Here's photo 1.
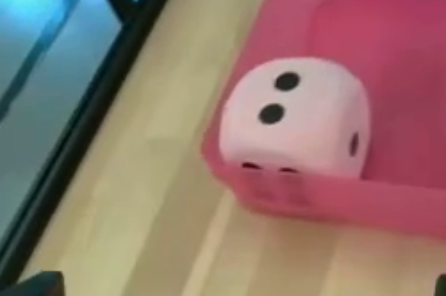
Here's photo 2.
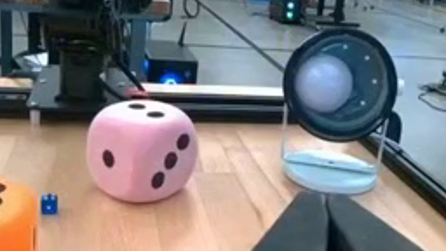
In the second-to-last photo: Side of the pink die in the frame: right.
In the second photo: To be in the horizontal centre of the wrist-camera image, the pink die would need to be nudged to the right.
